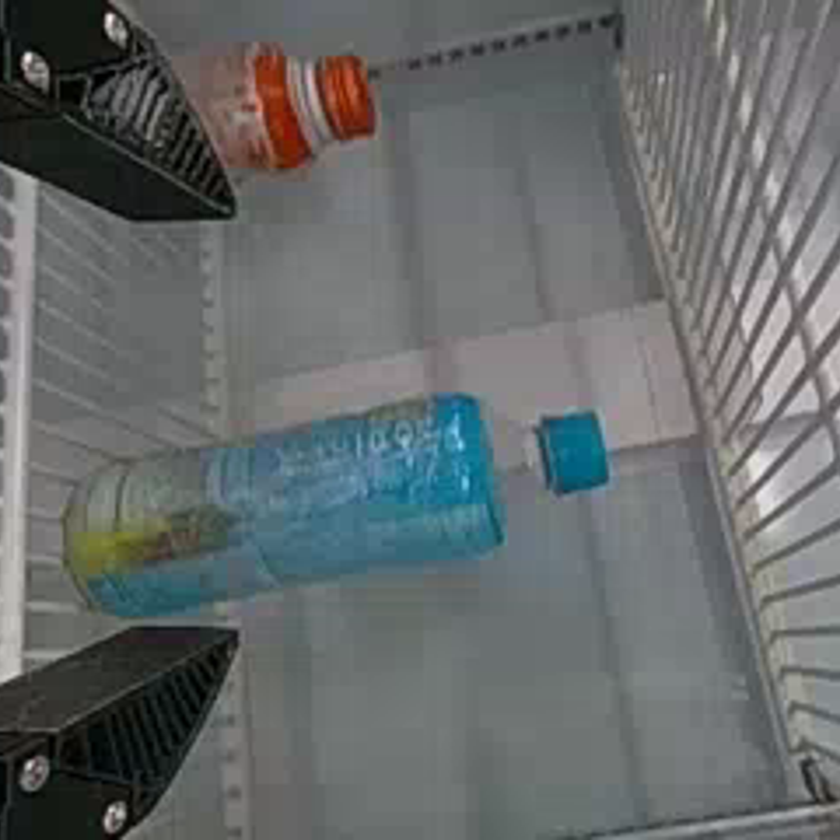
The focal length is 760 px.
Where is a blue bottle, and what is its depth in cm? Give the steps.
Position in the image: (348, 498)
Opposite edges: (68, 548), (604, 447)
Apparent size = sqrt((604 - 68)^2 + (548 - 447)^2) = 545 px
True size ≈ 20.4 cm
Distance = focal length * true size / apparent size = 760 * 20.4 / 545 = 28.4 cm
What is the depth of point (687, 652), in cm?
41.0
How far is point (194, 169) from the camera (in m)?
0.150
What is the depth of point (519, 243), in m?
0.486
